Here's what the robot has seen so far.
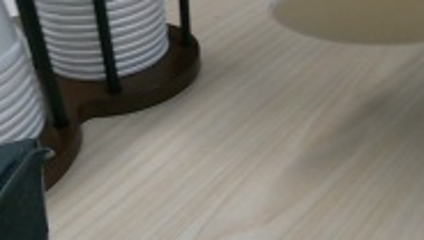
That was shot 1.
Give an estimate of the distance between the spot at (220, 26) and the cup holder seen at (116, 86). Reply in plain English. distance from the spot at (220, 26) to the cup holder seen at (116, 86) is roughly 12.4 cm
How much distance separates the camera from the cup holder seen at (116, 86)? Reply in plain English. The z-distance from the camera to the cup holder seen at (116, 86) is 26.6 cm.
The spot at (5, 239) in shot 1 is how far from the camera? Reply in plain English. The spot at (5, 239) in shot 1 appears at a camera distance of 7.7 cm.
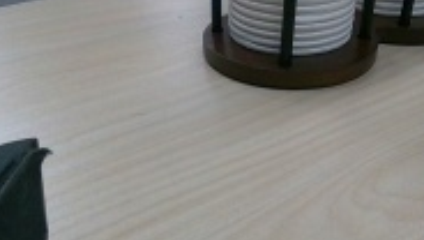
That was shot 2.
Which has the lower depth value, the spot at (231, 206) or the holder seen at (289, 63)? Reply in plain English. Between the spot at (231, 206) and the holder seen at (289, 63), the lens is nearest to the spot at (231, 206).
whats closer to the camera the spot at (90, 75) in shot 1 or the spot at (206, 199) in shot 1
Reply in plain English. Of the spot at (90, 75) in shot 1 and the spot at (206, 199) in shot 1, the one in front from the camera's view is the spot at (206, 199) in shot 1.
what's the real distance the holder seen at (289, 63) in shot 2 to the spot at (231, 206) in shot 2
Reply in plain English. As the crow flies, the holder seen at (289, 63) in shot 2 to the spot at (231, 206) in shot 2 is 10.7 cm.
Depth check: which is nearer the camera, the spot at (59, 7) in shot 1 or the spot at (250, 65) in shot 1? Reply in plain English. Between the spot at (59, 7) in shot 1 and the spot at (250, 65) in shot 1, the lens is nearest to the spot at (59, 7) in shot 1.
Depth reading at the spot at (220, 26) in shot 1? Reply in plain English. The camera sees the spot at (220, 26) in shot 1 at a depth of 36.4 cm.
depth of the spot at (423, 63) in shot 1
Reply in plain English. Along the camera's viewing axis, the spot at (423, 63) in shot 1 is 30.1 cm out.
